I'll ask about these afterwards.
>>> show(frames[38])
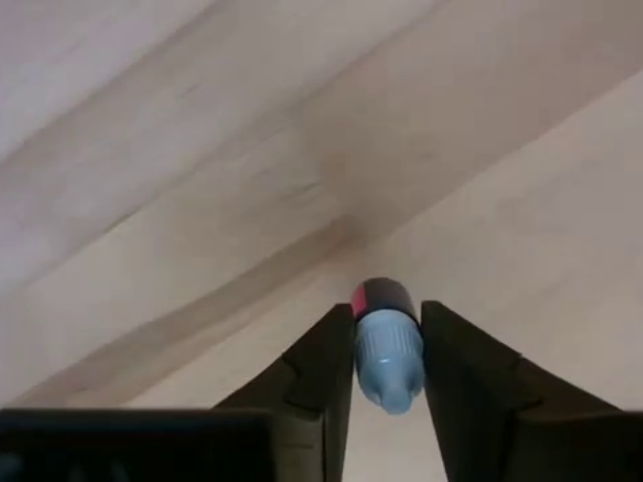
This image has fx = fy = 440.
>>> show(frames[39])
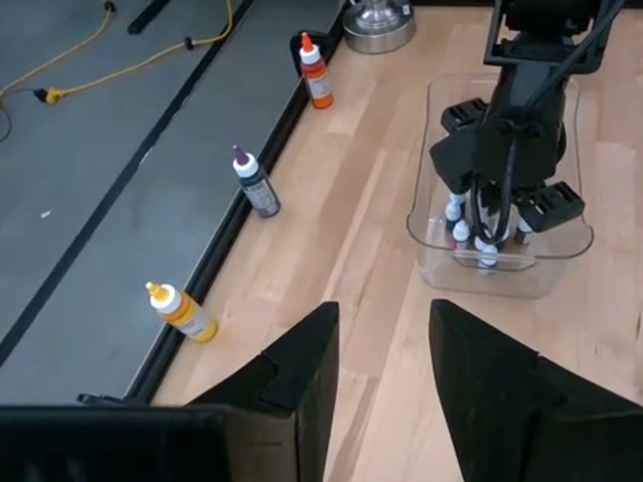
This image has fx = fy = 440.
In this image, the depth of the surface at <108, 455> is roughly 3.7 centimetres.
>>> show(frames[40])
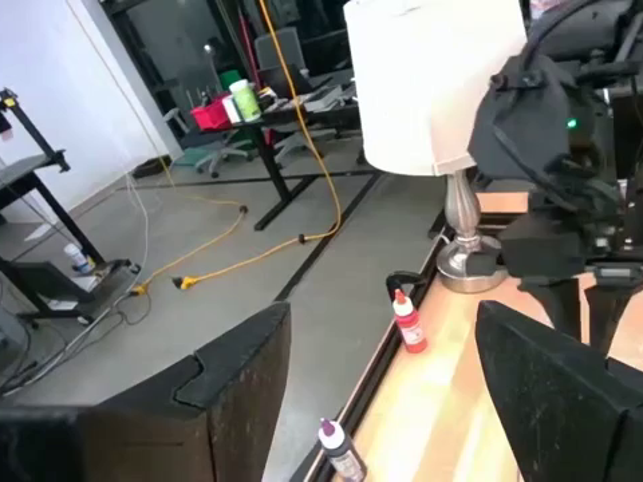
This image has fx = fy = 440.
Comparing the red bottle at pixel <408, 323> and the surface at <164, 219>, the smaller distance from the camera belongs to the red bottle at pixel <408, 323>.
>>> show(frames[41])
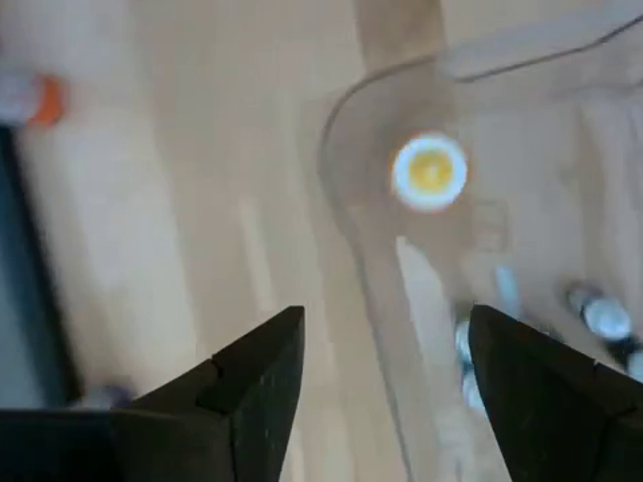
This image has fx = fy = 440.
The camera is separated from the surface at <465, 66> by 23.5 centimetres.
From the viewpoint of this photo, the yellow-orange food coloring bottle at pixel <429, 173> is 14.9 centimetres away.
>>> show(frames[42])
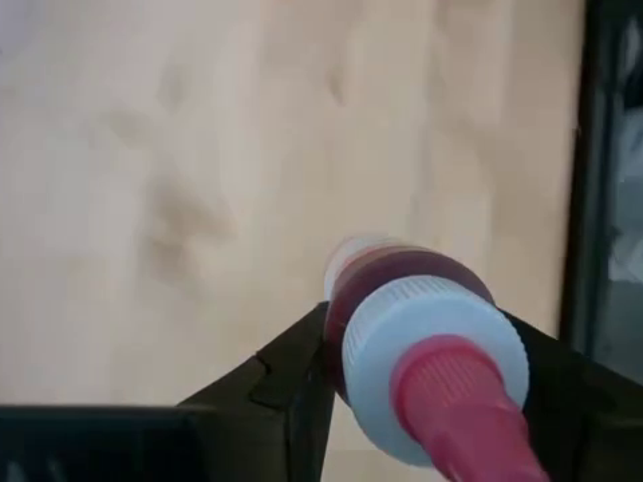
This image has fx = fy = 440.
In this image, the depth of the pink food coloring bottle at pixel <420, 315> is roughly 6.8 centimetres.
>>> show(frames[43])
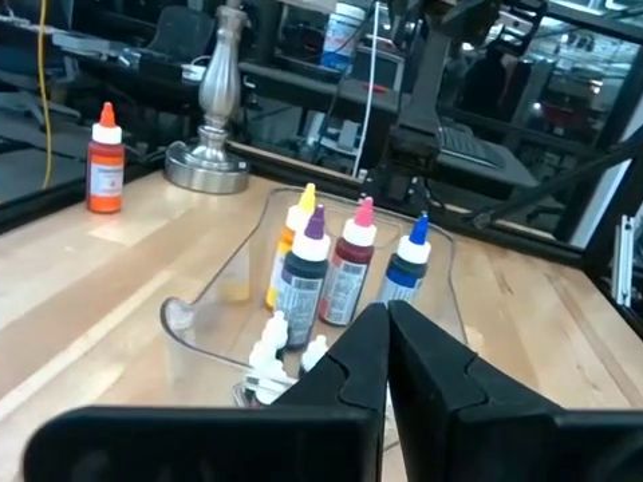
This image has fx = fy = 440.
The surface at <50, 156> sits 289.7 centimetres from the camera.
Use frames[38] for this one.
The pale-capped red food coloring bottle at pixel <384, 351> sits 9.3 centimetres from the camera.
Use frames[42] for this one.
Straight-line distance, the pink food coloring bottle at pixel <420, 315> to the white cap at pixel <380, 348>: 0.8 centimetres.
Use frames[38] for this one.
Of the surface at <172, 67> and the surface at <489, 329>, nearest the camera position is the surface at <172, 67>.
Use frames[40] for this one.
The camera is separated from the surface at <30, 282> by 304.4 centimetres.
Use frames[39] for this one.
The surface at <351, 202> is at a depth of 58.3 centimetres.
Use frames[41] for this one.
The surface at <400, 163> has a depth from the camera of 15.3 centimetres.
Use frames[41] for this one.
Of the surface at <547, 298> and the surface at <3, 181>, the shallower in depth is the surface at <547, 298>.
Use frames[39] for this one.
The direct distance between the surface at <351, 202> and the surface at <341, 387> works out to 24.3 centimetres.
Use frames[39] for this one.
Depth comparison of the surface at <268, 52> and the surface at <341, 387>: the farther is the surface at <268, 52>.
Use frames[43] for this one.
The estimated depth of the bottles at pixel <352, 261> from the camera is 38.1 centimetres.
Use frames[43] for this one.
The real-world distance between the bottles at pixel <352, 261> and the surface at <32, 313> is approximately 25.1 centimetres.
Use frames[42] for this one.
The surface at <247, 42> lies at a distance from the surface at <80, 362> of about 19.1 centimetres.
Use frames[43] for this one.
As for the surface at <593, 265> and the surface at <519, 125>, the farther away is the surface at <519, 125>.
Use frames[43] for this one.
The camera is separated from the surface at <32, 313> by 33.7 centimetres.
